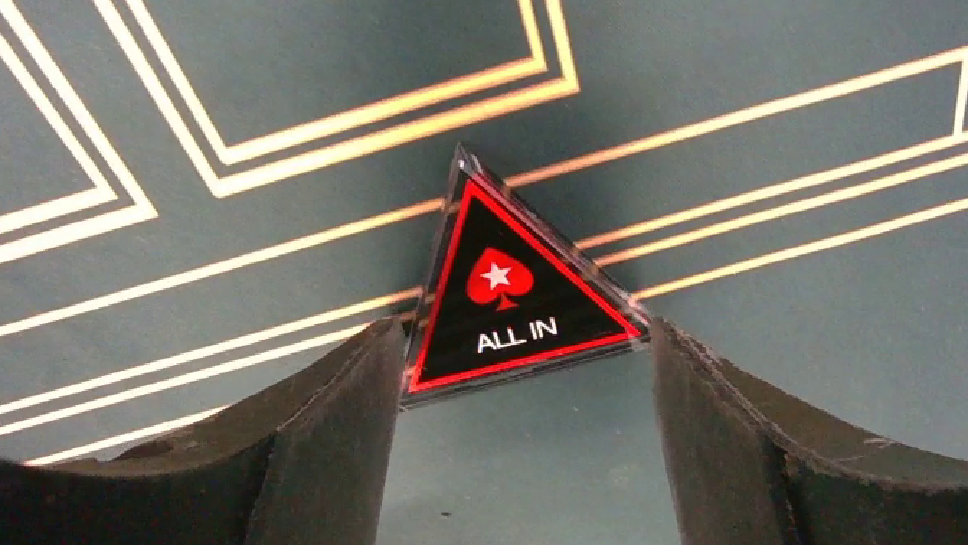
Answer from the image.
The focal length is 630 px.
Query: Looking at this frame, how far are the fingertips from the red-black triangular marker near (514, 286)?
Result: 20 millimetres
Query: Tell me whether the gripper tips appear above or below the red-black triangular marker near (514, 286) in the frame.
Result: below
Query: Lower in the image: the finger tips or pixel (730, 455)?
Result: pixel (730, 455)
